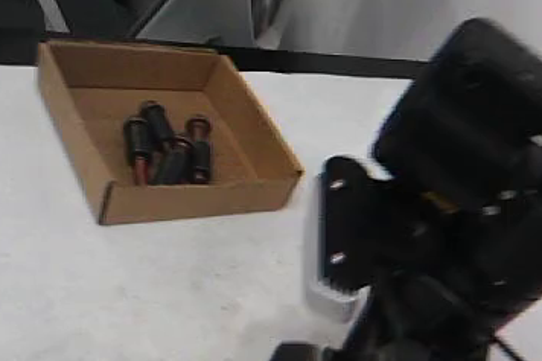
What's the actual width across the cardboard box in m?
0.158 meters.
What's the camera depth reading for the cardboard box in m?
0.604 meters.
